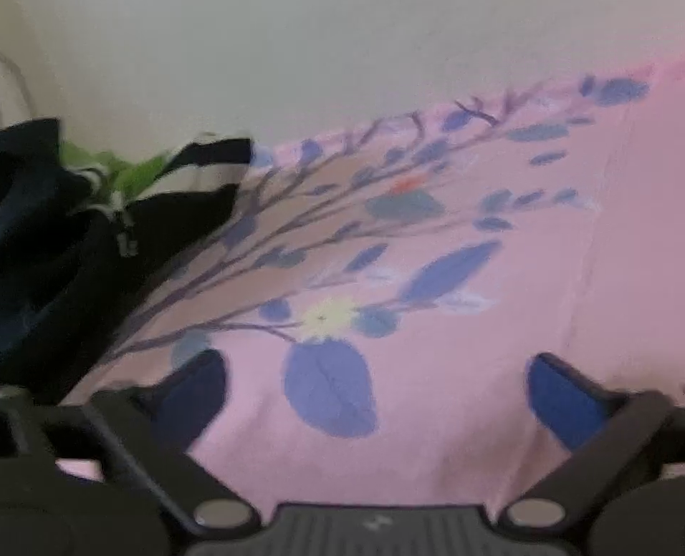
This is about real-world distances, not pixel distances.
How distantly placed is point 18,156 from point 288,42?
26.9 centimetres

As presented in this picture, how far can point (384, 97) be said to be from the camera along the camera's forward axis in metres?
0.447

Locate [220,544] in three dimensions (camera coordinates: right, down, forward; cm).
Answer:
(-1.4, 3.0, 5.4)

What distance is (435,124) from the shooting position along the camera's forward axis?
0.424 m

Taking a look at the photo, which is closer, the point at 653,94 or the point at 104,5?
the point at 653,94

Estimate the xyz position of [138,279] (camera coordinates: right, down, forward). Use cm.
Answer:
(-13.8, 0.3, 34.3)

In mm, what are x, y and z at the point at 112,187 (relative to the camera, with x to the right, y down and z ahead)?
(-177, -66, 377)

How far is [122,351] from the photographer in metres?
0.299

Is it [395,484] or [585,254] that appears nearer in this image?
[395,484]

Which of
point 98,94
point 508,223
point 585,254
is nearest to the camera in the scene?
point 585,254

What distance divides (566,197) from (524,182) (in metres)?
0.038

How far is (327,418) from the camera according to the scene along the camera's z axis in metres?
0.198

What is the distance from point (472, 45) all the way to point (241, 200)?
0.238 meters

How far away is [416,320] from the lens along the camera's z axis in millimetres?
226

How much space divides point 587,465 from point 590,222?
191 millimetres

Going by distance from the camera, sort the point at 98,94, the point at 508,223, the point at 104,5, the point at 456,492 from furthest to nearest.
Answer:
the point at 98,94, the point at 104,5, the point at 508,223, the point at 456,492

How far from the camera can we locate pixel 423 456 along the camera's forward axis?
16.5 cm

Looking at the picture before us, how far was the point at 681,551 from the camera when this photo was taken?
0.045 m

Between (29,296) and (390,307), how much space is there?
8.04 inches

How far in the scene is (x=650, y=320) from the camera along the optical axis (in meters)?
0.167

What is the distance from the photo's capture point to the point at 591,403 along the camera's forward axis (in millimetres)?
97

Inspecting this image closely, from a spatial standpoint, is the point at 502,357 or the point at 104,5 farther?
the point at 104,5

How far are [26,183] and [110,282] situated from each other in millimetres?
80
